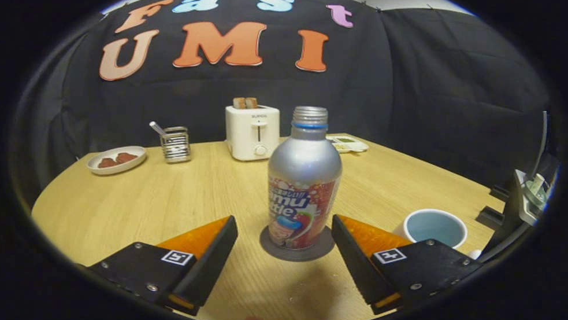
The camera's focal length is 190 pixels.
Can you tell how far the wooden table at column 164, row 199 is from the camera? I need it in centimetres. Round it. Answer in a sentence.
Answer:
From the viewpoint of this photo, the wooden table at column 164, row 199 is 26 centimetres away.
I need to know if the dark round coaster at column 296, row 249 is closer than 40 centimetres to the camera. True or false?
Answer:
true
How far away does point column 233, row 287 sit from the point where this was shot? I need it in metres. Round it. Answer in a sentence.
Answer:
The z-distance from the camera to point column 233, row 287 is 0.13 metres.
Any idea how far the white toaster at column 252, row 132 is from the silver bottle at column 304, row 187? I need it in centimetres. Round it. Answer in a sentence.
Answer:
Between the white toaster at column 252, row 132 and the silver bottle at column 304, row 187, the distance is 29 centimetres.
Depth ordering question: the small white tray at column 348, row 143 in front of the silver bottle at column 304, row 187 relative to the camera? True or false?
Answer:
false
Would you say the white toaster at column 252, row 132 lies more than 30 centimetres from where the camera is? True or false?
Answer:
true
